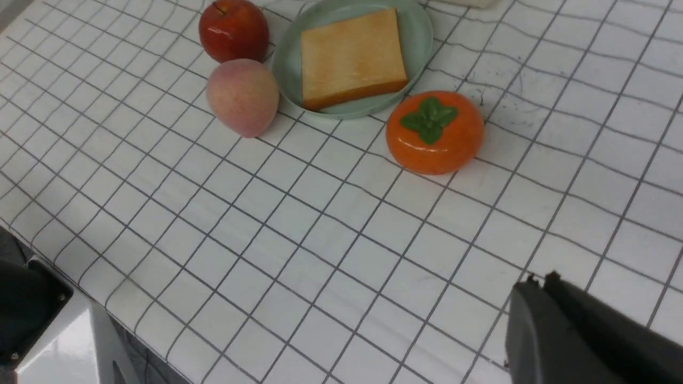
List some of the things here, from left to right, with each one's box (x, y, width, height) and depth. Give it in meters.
1. red apple: [198, 0, 71, 63]; 0.555 m
2. pink peach: [207, 59, 72, 79]; 0.495 m
3. light green plate: [272, 0, 161, 119]; 0.560 m
4. bread slice: [301, 7, 107, 104]; 0.524 m
5. orange persimmon: [386, 91, 98, 84]; 0.429 m

